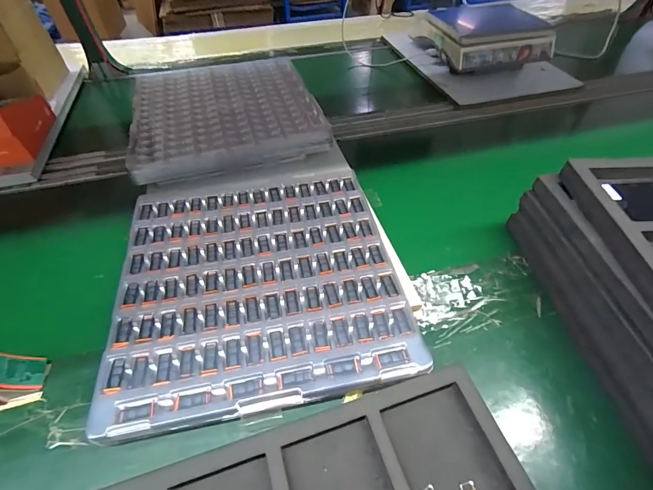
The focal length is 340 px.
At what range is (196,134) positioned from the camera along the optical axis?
0.671 meters

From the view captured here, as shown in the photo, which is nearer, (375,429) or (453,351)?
(375,429)

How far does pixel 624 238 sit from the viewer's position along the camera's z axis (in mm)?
403

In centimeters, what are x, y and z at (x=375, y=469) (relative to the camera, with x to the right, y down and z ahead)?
(5.3, 24.7, 37.5)

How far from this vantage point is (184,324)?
448mm

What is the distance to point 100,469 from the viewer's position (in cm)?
38.0

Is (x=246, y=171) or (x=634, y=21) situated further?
(x=634, y=21)

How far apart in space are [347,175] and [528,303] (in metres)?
0.367

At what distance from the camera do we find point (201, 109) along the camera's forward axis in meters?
0.732

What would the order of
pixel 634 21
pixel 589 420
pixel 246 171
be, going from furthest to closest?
1. pixel 634 21
2. pixel 246 171
3. pixel 589 420

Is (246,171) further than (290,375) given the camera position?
Yes

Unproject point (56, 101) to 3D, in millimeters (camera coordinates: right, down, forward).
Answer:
(-671, -357, 843)

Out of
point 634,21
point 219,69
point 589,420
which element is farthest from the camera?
point 634,21

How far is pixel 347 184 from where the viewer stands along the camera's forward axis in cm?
62.8

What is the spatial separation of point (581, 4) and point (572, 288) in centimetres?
180.0

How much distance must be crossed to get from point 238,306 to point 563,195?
0.483m

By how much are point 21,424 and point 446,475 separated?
0.497 metres

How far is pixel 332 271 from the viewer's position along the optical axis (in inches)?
19.85

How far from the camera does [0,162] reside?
26.37 inches

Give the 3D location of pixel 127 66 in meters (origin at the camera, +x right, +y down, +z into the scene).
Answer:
(-0.601, -0.538, 1.026)

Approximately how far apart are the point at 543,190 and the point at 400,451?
1.354ft

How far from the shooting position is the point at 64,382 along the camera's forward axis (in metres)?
0.439

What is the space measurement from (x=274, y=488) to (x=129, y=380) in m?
0.209
